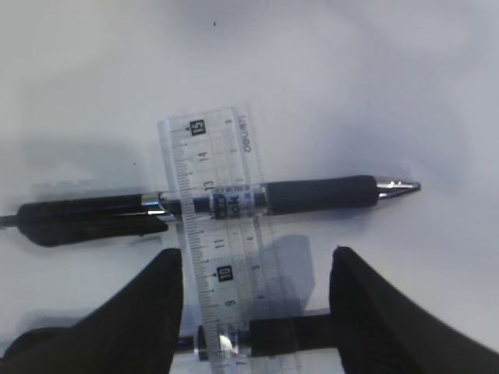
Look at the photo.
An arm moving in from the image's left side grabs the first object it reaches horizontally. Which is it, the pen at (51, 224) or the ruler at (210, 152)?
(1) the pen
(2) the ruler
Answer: (1)
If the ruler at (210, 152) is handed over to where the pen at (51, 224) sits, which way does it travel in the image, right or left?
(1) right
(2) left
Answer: (2)
